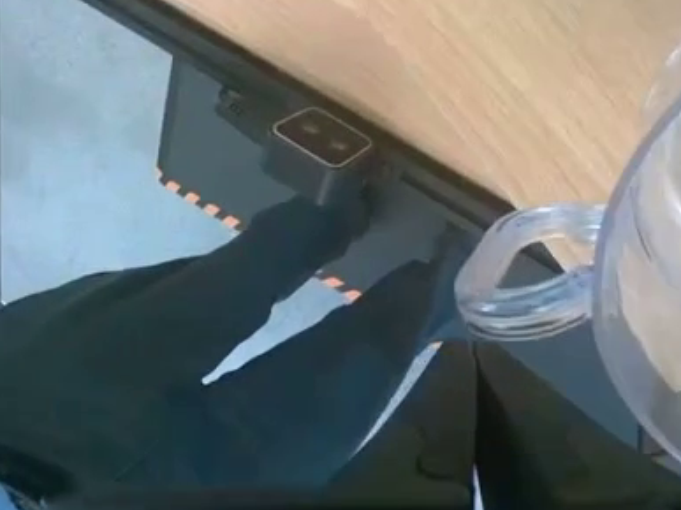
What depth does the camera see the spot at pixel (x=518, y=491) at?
about 7.2 centimetres
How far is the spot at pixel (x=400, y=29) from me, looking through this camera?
about 29.9 centimetres
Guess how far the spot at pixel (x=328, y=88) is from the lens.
about 33.4 centimetres
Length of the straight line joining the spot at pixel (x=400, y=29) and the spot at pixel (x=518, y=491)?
about 27.1 centimetres
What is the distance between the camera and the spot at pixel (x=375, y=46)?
about 31.0 centimetres
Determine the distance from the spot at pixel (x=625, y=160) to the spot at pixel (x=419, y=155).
about 11.1 centimetres
